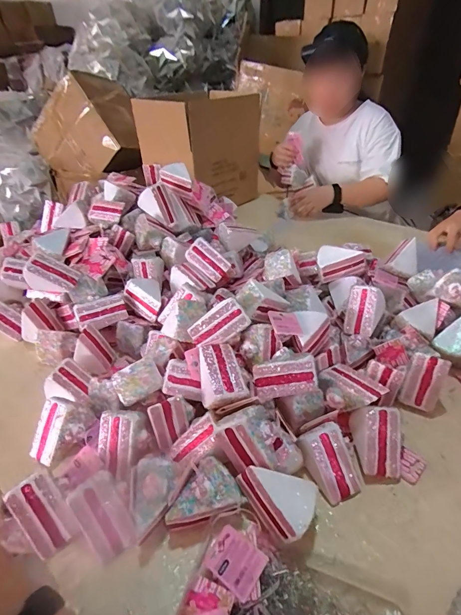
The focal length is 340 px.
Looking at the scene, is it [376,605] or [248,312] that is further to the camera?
[248,312]

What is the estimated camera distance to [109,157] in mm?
2111

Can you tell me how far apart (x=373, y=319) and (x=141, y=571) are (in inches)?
20.41

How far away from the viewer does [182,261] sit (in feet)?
2.46

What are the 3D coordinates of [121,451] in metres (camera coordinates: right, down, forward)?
(-0.154, 0.204, 0.487)

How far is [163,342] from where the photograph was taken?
1.908ft

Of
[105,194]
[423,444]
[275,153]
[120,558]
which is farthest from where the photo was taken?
[275,153]

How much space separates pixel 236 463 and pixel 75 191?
88.3cm

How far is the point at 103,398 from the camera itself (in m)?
0.55

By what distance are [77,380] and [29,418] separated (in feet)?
0.38

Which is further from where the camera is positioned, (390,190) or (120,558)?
(390,190)

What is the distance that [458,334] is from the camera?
0.62 metres

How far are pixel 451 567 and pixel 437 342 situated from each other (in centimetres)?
35.2

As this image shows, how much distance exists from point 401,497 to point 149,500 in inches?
12.88

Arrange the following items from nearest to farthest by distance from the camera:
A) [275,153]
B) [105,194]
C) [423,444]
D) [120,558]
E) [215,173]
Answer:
[120,558], [423,444], [105,194], [215,173], [275,153]

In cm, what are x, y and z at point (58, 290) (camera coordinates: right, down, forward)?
(-34.9, -3.4, 69.5)

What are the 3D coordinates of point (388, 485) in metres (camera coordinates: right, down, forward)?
(0.216, 0.244, 0.470)

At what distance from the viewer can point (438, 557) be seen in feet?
1.30

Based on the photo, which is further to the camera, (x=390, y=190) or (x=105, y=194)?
(x=390, y=190)

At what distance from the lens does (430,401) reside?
547 mm

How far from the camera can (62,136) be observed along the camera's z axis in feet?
7.08

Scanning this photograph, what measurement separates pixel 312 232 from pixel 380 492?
873 millimetres

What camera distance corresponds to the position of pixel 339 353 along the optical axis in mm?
572
